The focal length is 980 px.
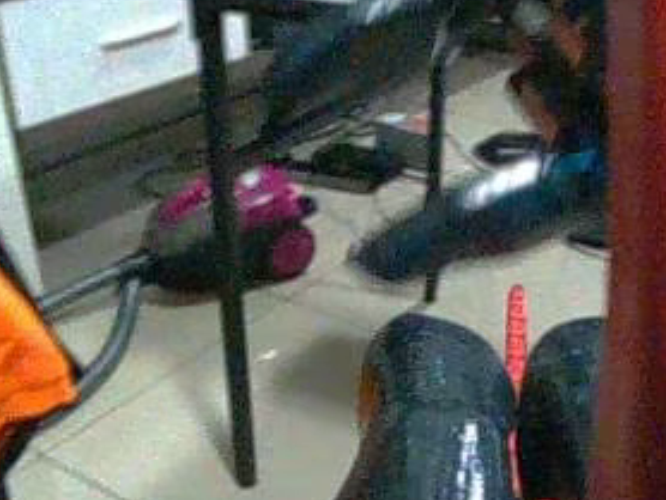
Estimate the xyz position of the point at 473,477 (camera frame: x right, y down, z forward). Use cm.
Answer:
(1.0, 1.7, 7.1)

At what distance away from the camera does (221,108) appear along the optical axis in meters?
1.054

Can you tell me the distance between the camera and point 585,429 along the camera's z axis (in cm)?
7.3

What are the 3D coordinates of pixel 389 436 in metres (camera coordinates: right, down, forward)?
(0.005, 0.015, 0.078)

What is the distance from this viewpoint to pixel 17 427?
0.709m

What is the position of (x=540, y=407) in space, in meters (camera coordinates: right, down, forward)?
(0.018, 0.014, 0.082)

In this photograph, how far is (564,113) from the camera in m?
0.223

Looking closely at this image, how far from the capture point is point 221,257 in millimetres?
1115

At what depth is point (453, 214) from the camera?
0.208 metres

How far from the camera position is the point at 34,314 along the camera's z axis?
67.8 centimetres

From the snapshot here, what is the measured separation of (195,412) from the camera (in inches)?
52.96

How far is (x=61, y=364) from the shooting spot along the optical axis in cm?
67.4

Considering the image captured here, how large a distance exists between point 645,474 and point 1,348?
25.47 inches
